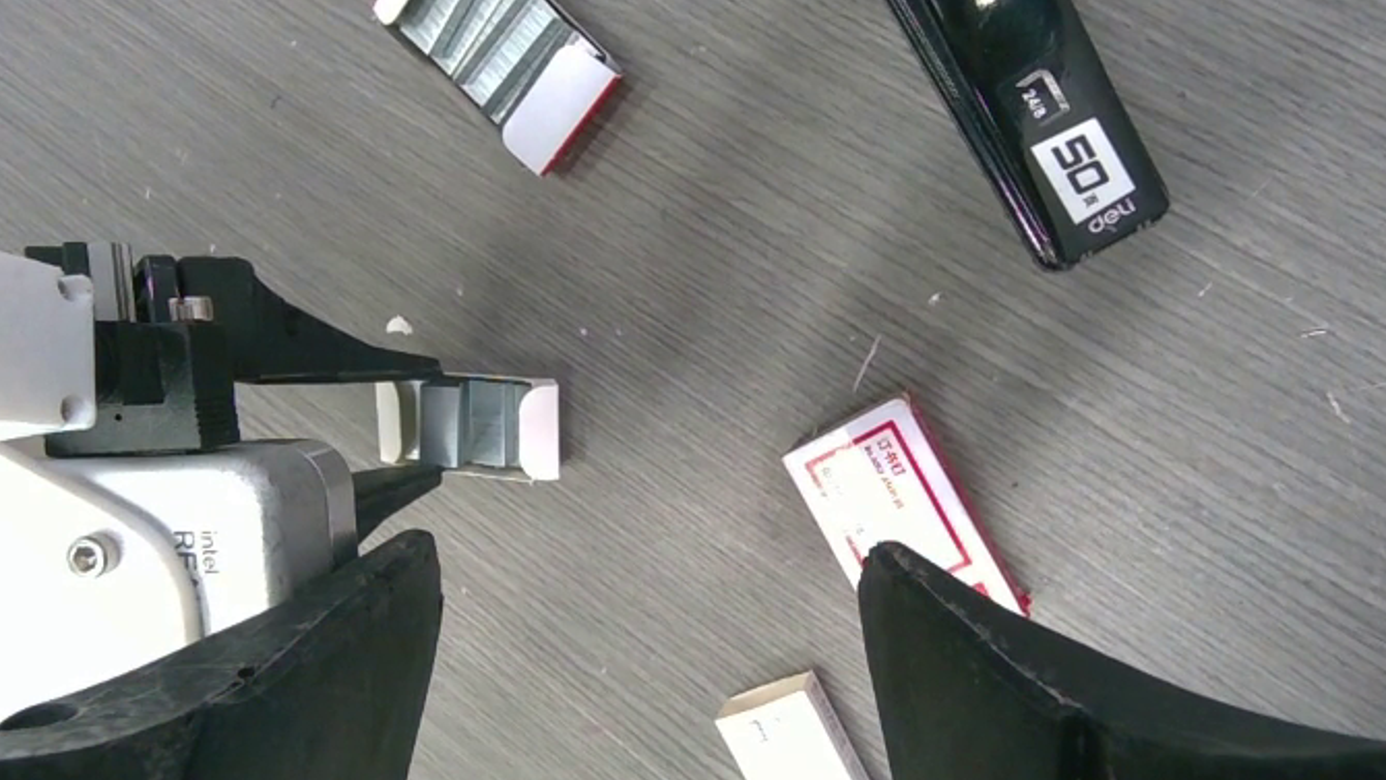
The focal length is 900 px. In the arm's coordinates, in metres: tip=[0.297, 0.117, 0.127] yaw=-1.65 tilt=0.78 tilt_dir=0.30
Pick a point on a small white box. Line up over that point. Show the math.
Small white box: at (780, 729)
Where the gripper would land: (778, 458)
Error right in the picture ≈ 0.002 m
Error up in the picture ≈ -0.079 m
Picture right, in the arm's axes = (cos(yaw), sin(yaw)) = (cos(-1.65), sin(-1.65)) = (-0.079, -0.997)
Picture up, in the arm's axes = (-sin(yaw), cos(yaw)) = (0.997, -0.079)
Move = error right × picture right + error up × picture up = 0.002 × (-0.079, -0.997) + (-0.079) × (0.997, -0.079) = (-0.079, 0.004) m
Goal = tip + move = (0.297, 0.117) + (-0.079, 0.004) = (0.218, 0.121) m
Distance to move = √((-0.079)² + 0.004²) = 0.079 m
Lined up before the move (within 0.02 m)? 0.079 ≥ 0.02, so no
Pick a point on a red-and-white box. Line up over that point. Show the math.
Red-and-white box: at (871, 478)
Where the gripper would land: (778, 458)
Error right in the picture ≈ 0.025 m
Error up in the picture ≈ -0.004 m
Picture right, in the arm's axes = (cos(yaw), sin(yaw)) = (cos(-1.65), sin(-1.65)) = (-0.079, -0.997)
Picture up, in the arm's axes = (-sin(yaw), cos(yaw)) = (0.997, -0.079)
Move = error right × picture right + error up × picture up = 0.025 × (-0.079, -0.997) + (-0.004) × (0.997, -0.079) = (-0.006, -0.025) m
Goal = tip + move = (0.297, 0.117) + (-0.006, -0.025) = (0.291, 0.092) m
Distance to move = √((-0.006)² + (-0.025)²) = 0.026 m
Lined up before the move (within 0.02 m)? 0.026 ≥ 0.02, so no
